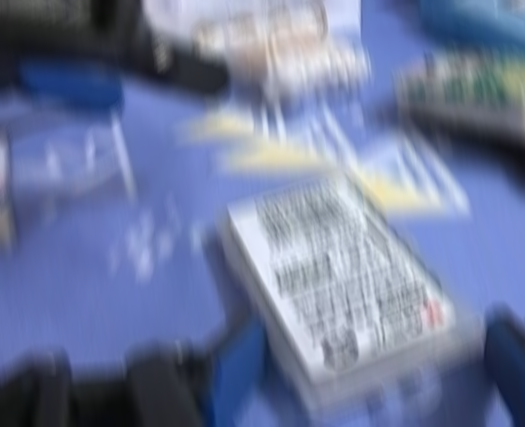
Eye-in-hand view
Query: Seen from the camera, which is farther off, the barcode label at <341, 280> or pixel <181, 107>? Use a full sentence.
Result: Of the barcode label at <341, 280> and pixel <181, 107>, the one farther from the camera is pixel <181, 107>.
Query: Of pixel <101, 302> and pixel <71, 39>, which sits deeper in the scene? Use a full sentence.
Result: Comparing pixel <101, 302> with pixel <71, 39>, the object at greater depth is pixel <101, 302>.
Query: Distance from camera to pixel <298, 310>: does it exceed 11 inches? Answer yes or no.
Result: No.
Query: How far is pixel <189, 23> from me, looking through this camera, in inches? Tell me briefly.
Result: The distance between the lens and pixel <189, 23> is 12.9 inches.
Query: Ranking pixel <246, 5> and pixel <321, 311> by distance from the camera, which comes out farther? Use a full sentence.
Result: Given pixel <246, 5> and pixel <321, 311>, the farther one from the lens is pixel <246, 5>.
